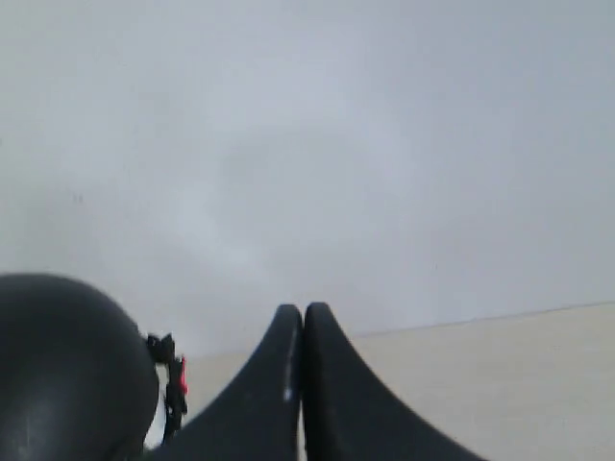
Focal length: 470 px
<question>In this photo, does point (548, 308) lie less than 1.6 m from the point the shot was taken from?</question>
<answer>Yes</answer>
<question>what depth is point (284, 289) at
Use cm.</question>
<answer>74 cm</answer>
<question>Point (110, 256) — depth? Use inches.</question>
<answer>30 in</answer>
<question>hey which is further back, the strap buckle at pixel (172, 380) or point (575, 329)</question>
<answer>Point (575, 329)</answer>
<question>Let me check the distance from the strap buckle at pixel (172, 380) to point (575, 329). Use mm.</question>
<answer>529 mm</answer>
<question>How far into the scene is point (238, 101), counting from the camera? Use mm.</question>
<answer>605 mm</answer>
